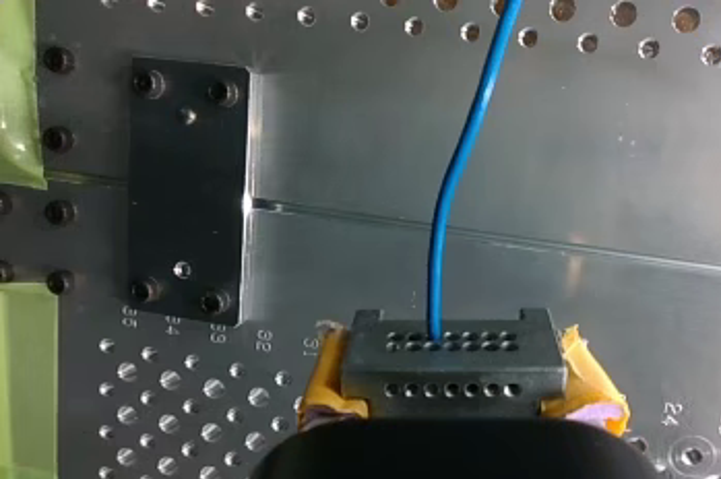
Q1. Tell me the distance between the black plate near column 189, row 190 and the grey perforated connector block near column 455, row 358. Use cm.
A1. Close to 16.8 cm.

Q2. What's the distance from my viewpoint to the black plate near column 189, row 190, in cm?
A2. I'd estimate 24.2 cm.

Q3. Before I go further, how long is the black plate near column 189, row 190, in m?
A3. It's 0.099 m long.

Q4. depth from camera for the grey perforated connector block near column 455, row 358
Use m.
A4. The depth is 0.116 m.

